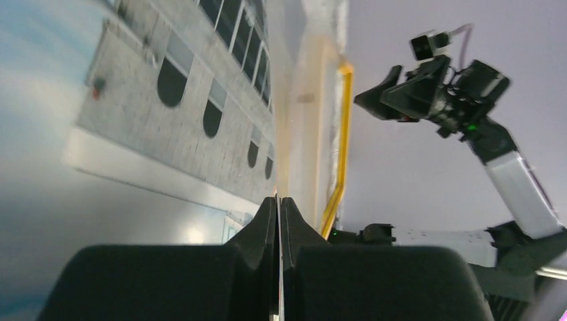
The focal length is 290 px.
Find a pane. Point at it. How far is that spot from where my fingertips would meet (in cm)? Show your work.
Where the fingertips would meet: pixel (280, 199), depth ≈ 14.9 cm
Pane: pixel (172, 79), depth ≈ 11.7 cm
Ahead = object depth - fingertip depth = 11.7 - 14.9 = -3.2 cm
Right of the fingertips ≈ -4.4 cm
Down from the fingertips ≈ -5.3 cm
Distance = √(ahead² + right² + down²) = √((-3.2)² + (-4.4)² + (-5.3)²) = 7.6 cm
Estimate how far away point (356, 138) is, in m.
0.89
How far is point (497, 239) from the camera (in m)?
0.58
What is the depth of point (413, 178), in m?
0.90
